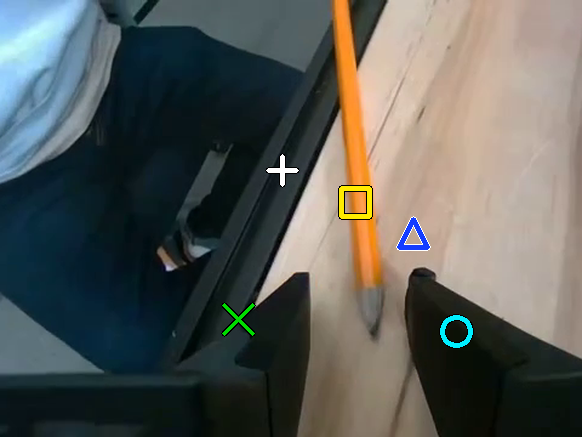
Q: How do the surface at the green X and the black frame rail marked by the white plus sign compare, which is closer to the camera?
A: The surface at the green X.
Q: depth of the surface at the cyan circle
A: It's roughly 2.7 in from the lens.
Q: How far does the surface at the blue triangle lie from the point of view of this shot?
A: 4.9 in or so.
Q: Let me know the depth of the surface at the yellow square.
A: 5.0 in.
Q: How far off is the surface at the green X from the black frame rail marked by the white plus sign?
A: Just about 2.2 in.
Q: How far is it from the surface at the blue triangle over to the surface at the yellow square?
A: Just about 0.8 in.
